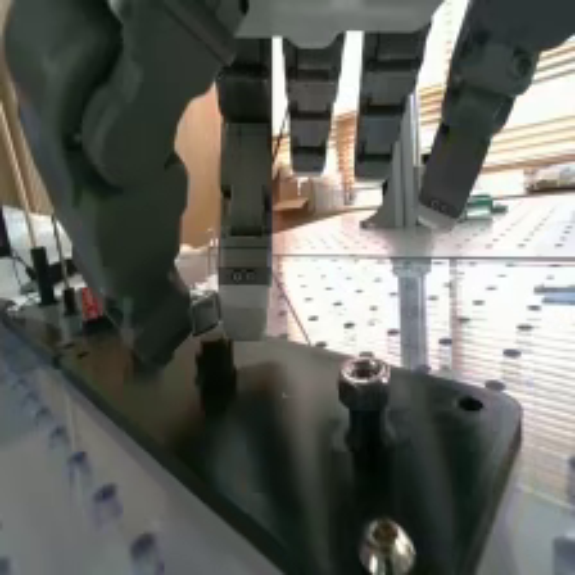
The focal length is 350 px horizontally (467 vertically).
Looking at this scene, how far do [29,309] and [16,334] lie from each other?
0.054 meters

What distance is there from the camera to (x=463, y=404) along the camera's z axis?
0.102 metres

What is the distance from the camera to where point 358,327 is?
0.181 m

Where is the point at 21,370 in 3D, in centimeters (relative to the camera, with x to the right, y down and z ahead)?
(-15.4, 3.6, 19.9)

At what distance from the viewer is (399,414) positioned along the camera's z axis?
10.0 cm

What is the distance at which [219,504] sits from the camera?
8.4 cm

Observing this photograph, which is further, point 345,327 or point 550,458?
point 345,327

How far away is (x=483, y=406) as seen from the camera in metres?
0.097

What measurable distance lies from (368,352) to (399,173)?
1.241ft

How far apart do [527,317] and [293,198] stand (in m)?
3.096

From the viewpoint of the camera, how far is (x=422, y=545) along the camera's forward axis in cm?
6.5

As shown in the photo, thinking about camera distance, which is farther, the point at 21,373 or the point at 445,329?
the point at 21,373

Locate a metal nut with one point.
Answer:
[206, 311]

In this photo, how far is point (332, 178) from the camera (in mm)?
2986

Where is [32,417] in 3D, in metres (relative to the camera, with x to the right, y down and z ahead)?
(-0.109, 0.042, 0.147)

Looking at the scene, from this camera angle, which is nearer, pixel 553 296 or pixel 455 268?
pixel 553 296

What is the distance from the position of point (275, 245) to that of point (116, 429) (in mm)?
389

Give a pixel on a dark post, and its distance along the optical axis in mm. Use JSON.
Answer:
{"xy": [216, 368], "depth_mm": 131}

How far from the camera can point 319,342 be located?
0.171 m
